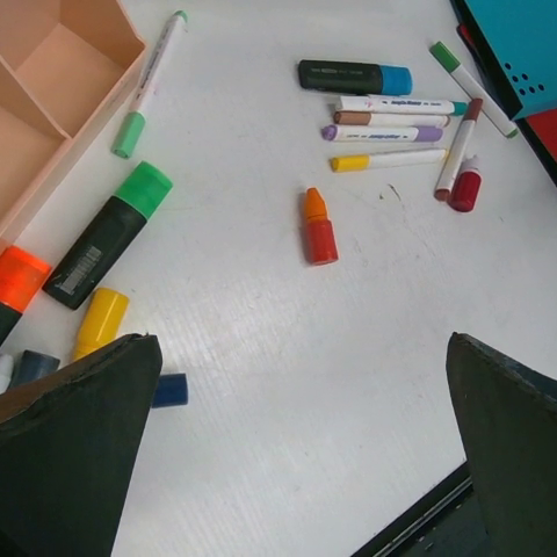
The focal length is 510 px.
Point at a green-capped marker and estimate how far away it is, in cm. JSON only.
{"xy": [107, 237], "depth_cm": 31.1}
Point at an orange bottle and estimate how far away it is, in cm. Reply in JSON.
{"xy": [323, 250], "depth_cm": 37.7}
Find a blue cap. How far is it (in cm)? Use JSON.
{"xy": [397, 81], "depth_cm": 44.1}
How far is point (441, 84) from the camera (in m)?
0.49
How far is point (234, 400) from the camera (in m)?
0.34
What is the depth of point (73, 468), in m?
0.10
